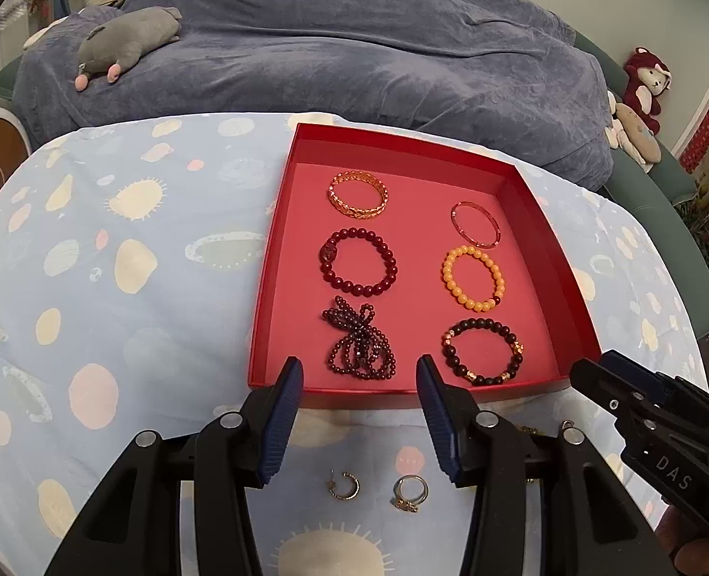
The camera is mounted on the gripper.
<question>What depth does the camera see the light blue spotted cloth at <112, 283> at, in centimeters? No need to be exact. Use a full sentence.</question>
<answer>The camera sees the light blue spotted cloth at <112, 283> at a depth of 18 cm.</answer>
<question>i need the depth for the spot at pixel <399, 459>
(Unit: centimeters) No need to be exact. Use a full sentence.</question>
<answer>The spot at pixel <399, 459> sits 16 cm from the camera.</answer>
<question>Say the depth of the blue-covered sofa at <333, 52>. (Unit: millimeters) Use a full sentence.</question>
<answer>Along the camera's viewing axis, the blue-covered sofa at <333, 52> is 671 mm out.</answer>
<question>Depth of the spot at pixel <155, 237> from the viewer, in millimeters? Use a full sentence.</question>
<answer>From the lens, the spot at pixel <155, 237> is about 213 mm away.</answer>
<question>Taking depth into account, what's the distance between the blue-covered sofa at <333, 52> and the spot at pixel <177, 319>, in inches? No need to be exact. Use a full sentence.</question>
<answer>The Euclidean distance from the blue-covered sofa at <333, 52> to the spot at pixel <177, 319> measures 33 in.</answer>
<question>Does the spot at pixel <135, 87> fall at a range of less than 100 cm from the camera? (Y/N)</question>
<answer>Y</answer>
